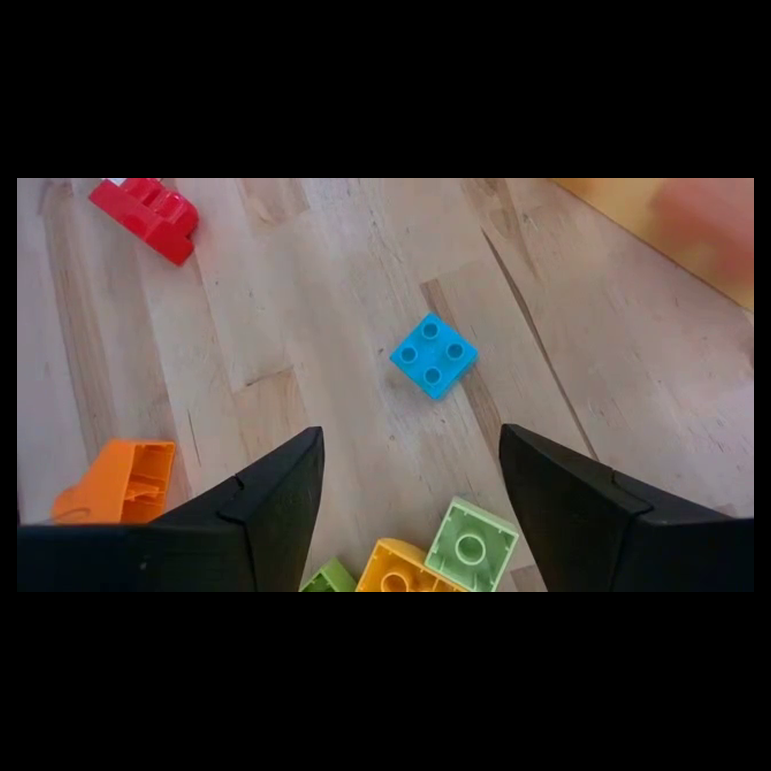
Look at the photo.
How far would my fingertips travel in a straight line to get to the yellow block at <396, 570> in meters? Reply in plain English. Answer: Around 0.095 metres, I'd say.
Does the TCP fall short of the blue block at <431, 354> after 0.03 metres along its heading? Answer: Yes
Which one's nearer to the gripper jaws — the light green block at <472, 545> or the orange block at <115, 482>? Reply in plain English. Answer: The light green block is the closer one.
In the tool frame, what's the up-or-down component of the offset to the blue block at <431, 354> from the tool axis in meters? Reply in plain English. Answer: 0.004 metres up.
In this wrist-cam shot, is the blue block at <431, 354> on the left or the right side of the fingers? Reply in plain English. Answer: Right, that's it.
